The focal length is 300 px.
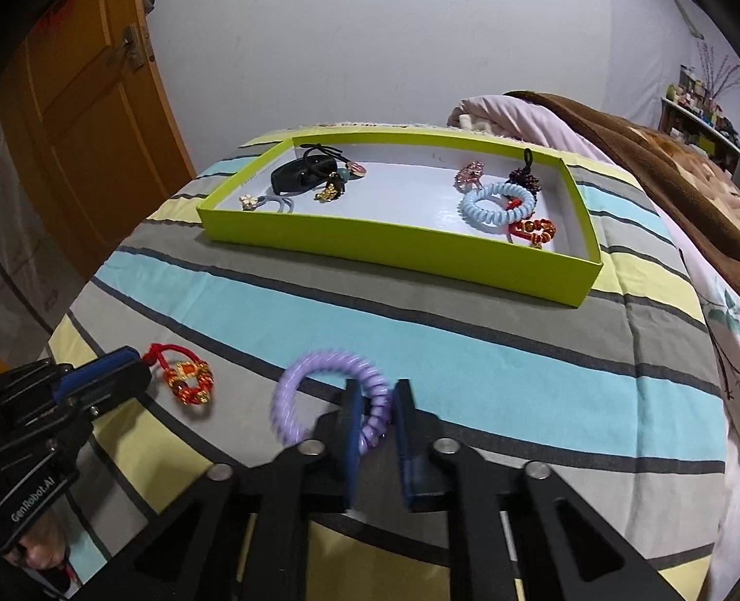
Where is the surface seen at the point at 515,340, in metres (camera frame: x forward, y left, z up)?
(0.134, -0.071, -0.019)

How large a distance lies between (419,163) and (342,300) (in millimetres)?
175

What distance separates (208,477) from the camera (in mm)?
59

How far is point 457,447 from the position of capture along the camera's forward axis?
74 mm

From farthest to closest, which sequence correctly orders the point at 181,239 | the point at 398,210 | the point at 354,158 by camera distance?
the point at 354,158 > the point at 181,239 > the point at 398,210

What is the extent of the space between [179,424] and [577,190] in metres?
0.289

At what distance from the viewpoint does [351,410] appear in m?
0.097

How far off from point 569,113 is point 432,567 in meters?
0.683

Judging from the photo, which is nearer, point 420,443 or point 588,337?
point 420,443

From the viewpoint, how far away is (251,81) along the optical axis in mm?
882

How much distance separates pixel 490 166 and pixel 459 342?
0.608 ft

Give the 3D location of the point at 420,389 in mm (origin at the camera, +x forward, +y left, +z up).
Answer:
(125, -22, -39)

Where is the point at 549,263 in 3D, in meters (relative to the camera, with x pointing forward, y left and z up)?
(0.128, -0.088, 0.019)

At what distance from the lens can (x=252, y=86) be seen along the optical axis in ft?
2.947

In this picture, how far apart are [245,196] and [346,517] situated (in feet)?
0.792

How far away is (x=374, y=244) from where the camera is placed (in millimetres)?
163

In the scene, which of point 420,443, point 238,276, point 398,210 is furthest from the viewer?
point 398,210

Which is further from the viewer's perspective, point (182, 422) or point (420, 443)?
point (182, 422)

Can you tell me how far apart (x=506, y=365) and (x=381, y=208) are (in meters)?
0.146

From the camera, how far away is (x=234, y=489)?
59mm

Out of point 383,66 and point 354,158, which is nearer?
point 354,158

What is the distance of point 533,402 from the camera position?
112mm

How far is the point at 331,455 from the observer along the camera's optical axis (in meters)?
0.075
